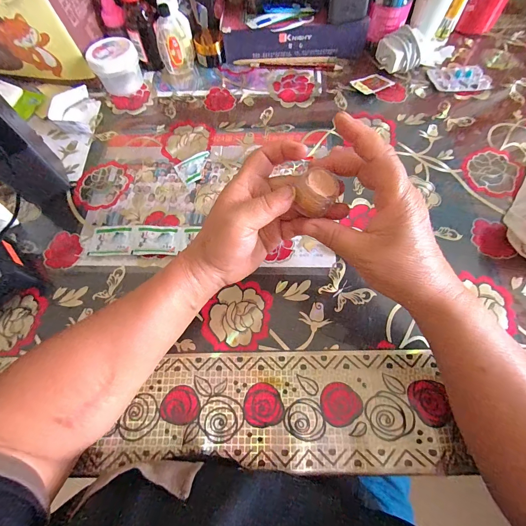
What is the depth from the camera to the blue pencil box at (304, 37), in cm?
44.5
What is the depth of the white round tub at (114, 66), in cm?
43.9
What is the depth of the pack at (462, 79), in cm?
43.5
